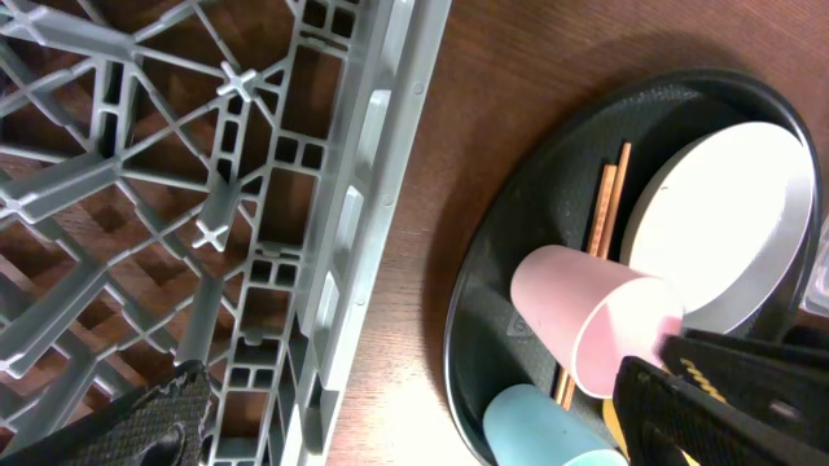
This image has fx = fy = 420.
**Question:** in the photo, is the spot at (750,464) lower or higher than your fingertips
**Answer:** Lower.

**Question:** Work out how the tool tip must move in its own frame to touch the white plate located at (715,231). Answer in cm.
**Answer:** Right 25.4 centimeters, down 8.1 centimeters, forward 24.8 centimeters.

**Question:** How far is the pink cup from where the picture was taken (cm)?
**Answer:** 24.0 centimeters.

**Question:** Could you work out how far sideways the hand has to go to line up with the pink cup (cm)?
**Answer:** Right 10.6 centimeters.

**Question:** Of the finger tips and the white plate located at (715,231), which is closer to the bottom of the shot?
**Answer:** The finger tips.

